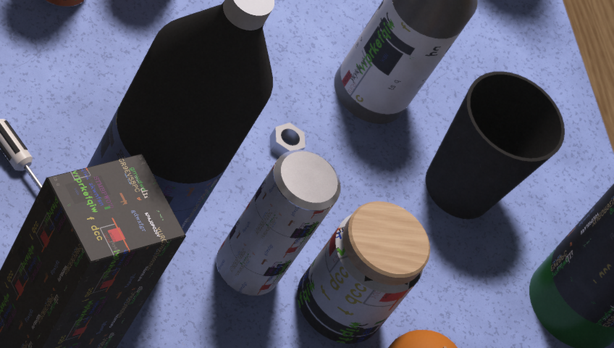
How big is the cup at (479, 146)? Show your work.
Real size ~ 12.9 cm
Edge pixels: (428, 190), (545, 91)
Apparent size = sqrt((545 - 428)**2 + (190 - 91)**2) = 153 px
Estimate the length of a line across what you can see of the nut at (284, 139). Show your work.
Real size ~ 3.1 cm
Edge pixels: (270, 144), (304, 133)
Apparent size = sqrt((304 - 270)**2 + (144 - 133)**2) = 36 px
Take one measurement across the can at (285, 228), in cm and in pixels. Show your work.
Real size ~ 5.2 cm
Edge pixels: (248, 204), (306, 242)
Apparent size = sqrt((306 - 248)**2 + (242 - 204)**2) = 69 px
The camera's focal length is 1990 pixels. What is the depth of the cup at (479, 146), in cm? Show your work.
Distance from the camera = focal length * real size / apparent size = 1990 * 12.9 / 153 = 167.8 cm
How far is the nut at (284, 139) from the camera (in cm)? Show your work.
Distance from the camera = focal length * real size / apparent size = 1990 * 3.1 / 36 = 171.4 cm
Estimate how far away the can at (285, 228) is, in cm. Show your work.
Distance from the camera = focal length * real size / apparent size = 1990 * 5.2 / 69 = 150.0 cm
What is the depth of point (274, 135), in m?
1.633
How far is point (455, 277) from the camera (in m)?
1.637
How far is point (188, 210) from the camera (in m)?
1.425
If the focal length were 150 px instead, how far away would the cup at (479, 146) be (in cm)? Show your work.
Distance from the camera = focal length * real size / apparent size = 150 * 12.9 / 153 = 12.6 cm
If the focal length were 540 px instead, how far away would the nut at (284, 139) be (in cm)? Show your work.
Distance from the camera = focal length * real size / apparent size = 540 * 3.1 / 36 = 46.5 cm
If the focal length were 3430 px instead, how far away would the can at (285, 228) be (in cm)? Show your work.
Distance from the camera = focal length * real size / apparent size = 3430 * 5.2 / 69 = 258.5 cm
